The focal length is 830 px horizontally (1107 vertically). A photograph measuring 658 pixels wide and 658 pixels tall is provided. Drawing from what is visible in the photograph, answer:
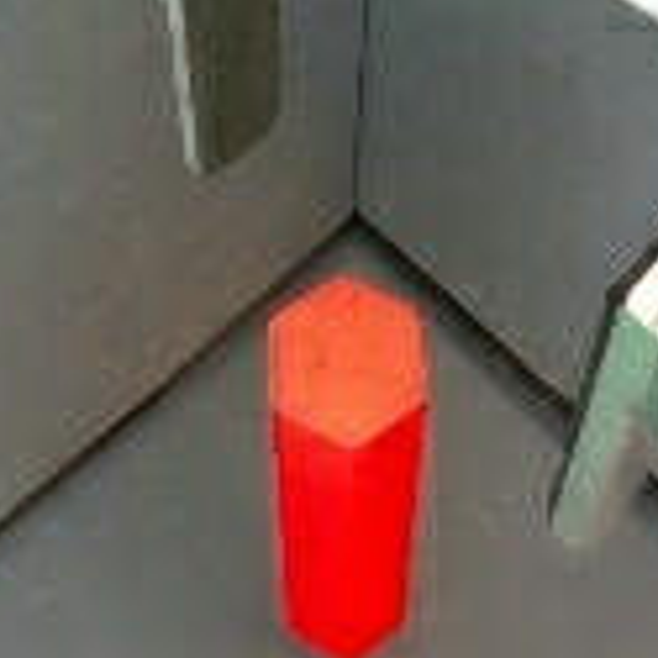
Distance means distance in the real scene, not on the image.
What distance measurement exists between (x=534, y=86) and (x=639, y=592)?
0.167m

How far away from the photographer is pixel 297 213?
39.9cm

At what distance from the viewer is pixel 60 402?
1.109 feet

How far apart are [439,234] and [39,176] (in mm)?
176

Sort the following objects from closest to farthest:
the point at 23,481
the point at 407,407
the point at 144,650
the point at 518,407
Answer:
the point at 407,407
the point at 144,650
the point at 23,481
the point at 518,407

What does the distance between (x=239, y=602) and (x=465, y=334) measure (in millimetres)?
145

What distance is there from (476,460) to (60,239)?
0.608 ft

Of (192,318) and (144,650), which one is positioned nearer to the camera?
(144,650)

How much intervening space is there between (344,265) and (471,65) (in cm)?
9.1

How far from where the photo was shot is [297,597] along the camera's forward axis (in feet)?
0.944

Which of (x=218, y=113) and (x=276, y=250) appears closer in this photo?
(x=218, y=113)

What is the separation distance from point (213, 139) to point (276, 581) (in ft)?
0.638

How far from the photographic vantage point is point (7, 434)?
0.326 metres

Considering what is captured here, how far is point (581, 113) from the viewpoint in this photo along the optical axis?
355mm

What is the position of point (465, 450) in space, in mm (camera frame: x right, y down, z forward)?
(59, 39, 351)

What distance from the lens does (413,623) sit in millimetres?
308

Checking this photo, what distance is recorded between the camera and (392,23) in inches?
16.08

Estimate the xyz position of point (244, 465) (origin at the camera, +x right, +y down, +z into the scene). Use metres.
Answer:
(-0.036, 0.044, 0.347)

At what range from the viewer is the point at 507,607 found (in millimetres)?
311

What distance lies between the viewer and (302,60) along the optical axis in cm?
40.3

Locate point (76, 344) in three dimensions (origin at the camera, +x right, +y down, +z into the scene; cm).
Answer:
(-10.4, 0.5, 34.2)

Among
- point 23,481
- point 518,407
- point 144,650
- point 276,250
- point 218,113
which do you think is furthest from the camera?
point 276,250
